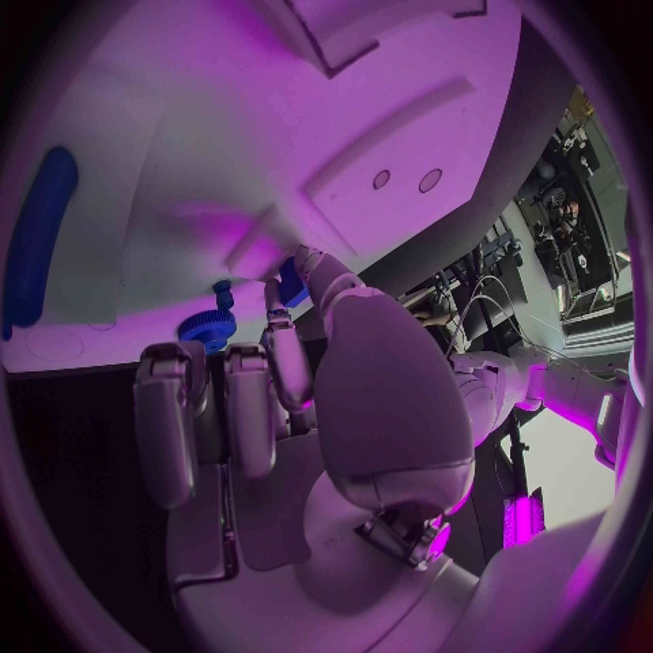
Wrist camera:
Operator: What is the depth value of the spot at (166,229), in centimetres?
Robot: 6.8 cm
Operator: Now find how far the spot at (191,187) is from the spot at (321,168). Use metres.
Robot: 0.065 m
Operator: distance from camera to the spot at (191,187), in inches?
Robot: 2.4 in
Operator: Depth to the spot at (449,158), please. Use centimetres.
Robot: 9.0 cm
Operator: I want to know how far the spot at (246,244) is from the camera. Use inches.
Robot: 4.1 in
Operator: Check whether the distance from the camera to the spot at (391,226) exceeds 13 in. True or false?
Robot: false
